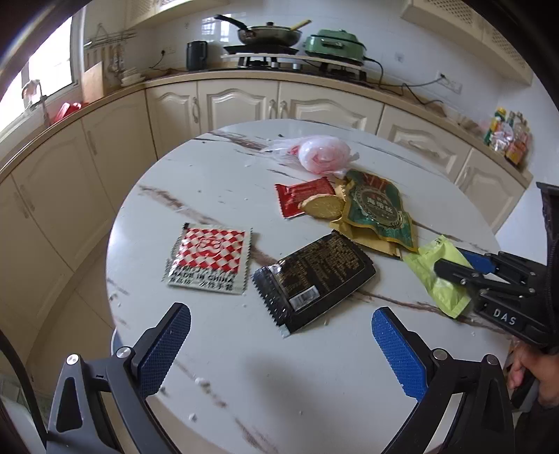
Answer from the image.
Tell me the distance between the camera and the spot at x=220, y=392.
Answer: 119 millimetres
distance camera the spot at x=213, y=66
Answer: 1124 millimetres
What distance separates the spot at x=151, y=113 from the spot at x=453, y=151?
Answer: 1556 millimetres
Which is nearest the camera out of the spot at x=104, y=150 and the spot at x=453, y=151?
Answer: the spot at x=453, y=151
How much distance separates the camera from the spot at x=328, y=308?
Answer: 163 millimetres
Pick the farther one: the spot at x=151, y=113 or the spot at x=282, y=323.
Answer: the spot at x=151, y=113
Estimate the real-world distance between the spot at x=213, y=66 and the spot at x=104, y=150.
Answer: 952 millimetres
